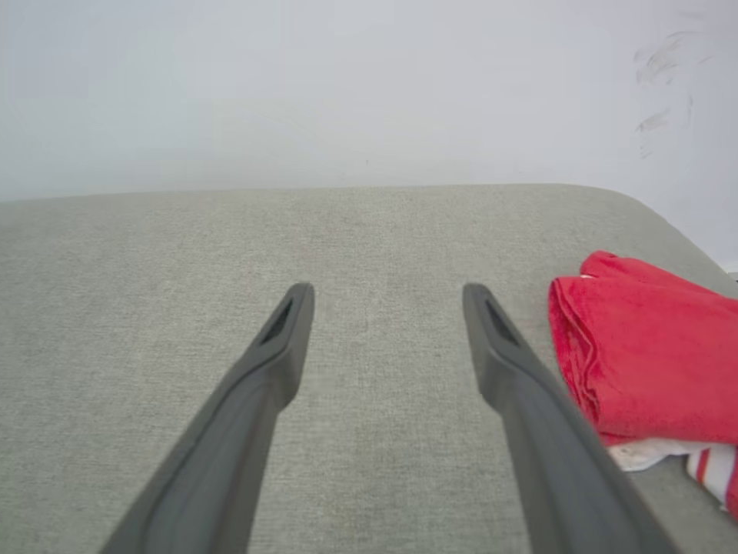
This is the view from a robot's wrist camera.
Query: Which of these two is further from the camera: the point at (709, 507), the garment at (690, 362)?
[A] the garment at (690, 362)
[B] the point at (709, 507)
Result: [A]
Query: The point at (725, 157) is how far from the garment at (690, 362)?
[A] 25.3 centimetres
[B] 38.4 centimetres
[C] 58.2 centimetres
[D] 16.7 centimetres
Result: [C]
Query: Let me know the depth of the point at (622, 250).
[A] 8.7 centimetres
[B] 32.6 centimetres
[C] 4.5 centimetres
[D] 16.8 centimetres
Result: [B]
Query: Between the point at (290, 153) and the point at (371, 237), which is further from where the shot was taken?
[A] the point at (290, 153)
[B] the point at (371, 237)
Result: [A]
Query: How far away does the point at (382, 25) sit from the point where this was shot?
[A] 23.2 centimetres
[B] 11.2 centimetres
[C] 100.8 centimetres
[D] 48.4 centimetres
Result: [D]
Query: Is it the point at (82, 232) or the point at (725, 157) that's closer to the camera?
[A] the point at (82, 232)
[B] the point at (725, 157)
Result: [A]
